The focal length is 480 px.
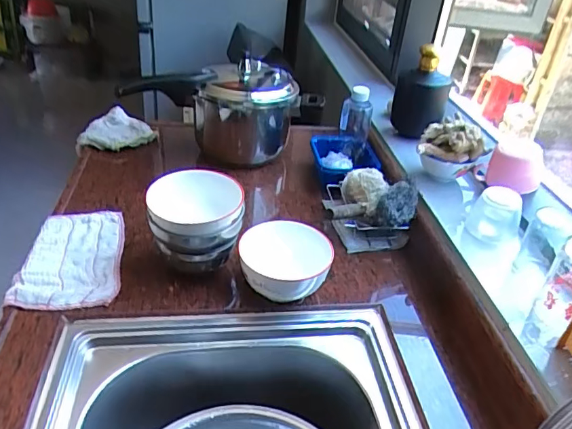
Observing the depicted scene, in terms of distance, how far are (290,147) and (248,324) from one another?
0.598m

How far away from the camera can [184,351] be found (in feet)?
2.096

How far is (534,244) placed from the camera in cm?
60.8

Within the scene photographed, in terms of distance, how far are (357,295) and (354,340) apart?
0.067 meters

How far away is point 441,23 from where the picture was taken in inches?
43.44

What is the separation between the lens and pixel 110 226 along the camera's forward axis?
0.784 meters

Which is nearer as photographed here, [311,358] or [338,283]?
[311,358]

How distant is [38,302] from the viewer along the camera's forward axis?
62.6 centimetres

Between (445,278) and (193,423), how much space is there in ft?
1.308

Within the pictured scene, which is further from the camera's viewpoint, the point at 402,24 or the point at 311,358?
the point at 402,24

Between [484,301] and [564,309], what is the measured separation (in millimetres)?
87

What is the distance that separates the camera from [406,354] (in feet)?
2.004

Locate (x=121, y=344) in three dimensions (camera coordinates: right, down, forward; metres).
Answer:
(-0.214, 0.169, 0.622)

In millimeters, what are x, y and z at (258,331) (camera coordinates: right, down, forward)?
(-38, 160, 652)

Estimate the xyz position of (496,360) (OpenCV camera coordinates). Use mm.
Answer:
(240, 167, 544)

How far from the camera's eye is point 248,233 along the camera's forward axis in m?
0.685

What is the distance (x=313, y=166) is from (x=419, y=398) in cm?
57.3

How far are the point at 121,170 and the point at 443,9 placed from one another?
0.795 m

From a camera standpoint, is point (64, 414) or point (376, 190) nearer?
point (64, 414)

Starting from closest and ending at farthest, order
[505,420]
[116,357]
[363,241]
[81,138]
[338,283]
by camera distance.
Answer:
1. [505,420]
2. [116,357]
3. [338,283]
4. [363,241]
5. [81,138]

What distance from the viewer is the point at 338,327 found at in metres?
0.669

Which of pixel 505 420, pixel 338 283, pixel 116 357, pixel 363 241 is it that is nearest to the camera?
pixel 505 420

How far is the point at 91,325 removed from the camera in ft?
2.038
